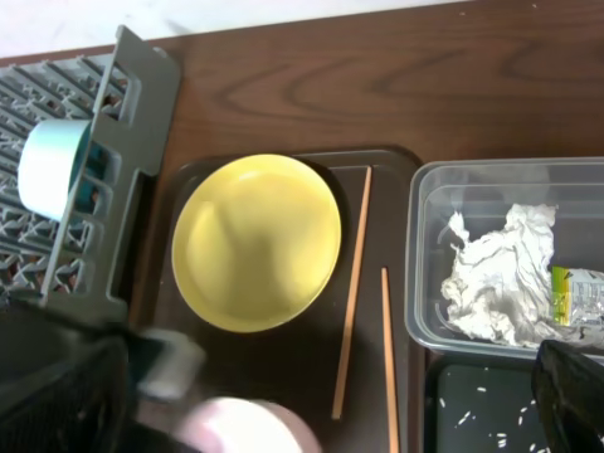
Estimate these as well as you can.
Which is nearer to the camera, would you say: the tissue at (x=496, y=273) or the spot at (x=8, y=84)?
Between the spot at (x=8, y=84) and the tissue at (x=496, y=273), the nearer to the camera turns out to be the tissue at (x=496, y=273).
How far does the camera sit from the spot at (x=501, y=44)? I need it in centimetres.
The spot at (x=501, y=44) is at a depth of 41.2 cm.
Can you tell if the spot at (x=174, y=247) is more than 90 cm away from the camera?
No.
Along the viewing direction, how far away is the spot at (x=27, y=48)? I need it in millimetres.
The spot at (x=27, y=48) is at a depth of 652 mm.
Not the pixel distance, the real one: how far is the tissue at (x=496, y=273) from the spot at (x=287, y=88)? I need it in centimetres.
The 3D distance between the tissue at (x=496, y=273) and the spot at (x=287, y=88) comes to 31.1 cm.
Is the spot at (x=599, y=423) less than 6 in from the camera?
Yes.
